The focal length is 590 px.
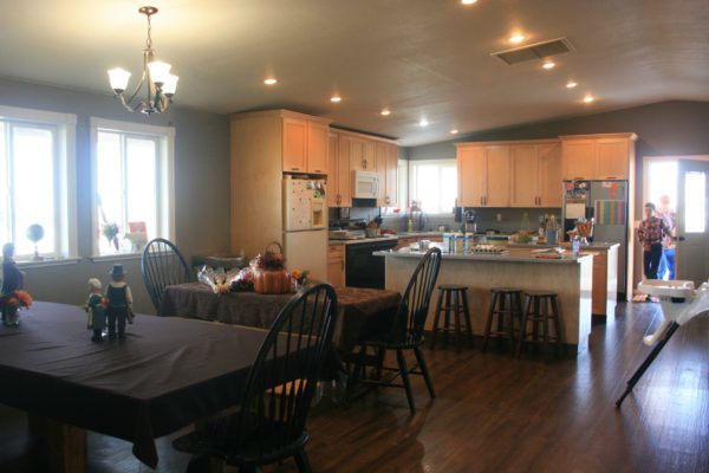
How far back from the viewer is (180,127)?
5961mm

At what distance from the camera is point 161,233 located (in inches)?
230

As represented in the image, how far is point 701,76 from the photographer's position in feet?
22.0

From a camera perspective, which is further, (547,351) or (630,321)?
(630,321)

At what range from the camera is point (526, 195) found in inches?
356

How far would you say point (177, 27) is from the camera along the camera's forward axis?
12.5 ft

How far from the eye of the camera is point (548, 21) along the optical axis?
14.6ft

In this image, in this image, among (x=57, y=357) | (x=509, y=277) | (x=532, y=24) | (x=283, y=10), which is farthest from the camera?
(x=509, y=277)

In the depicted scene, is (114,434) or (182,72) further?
(182,72)

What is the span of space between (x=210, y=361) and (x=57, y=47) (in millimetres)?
2916

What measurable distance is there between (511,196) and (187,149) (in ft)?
17.0

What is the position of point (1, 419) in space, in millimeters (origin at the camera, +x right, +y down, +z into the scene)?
(-2181, 1129, 3625)

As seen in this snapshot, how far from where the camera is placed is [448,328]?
5.28 metres

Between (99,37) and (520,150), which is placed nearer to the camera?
(99,37)

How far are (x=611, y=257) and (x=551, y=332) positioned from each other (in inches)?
78.0

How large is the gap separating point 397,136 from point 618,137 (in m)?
3.20

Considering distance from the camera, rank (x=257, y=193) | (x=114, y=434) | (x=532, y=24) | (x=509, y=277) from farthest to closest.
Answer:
(x=257, y=193) > (x=509, y=277) > (x=532, y=24) > (x=114, y=434)

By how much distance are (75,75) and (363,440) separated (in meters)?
3.55

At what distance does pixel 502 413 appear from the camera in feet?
11.9

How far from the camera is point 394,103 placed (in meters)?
6.83

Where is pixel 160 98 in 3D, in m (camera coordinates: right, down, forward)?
(-1.14, -0.81, 3.45)

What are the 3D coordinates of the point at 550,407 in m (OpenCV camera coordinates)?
(1.25, 1.09, 3.75)

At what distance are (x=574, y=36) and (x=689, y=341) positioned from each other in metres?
3.18
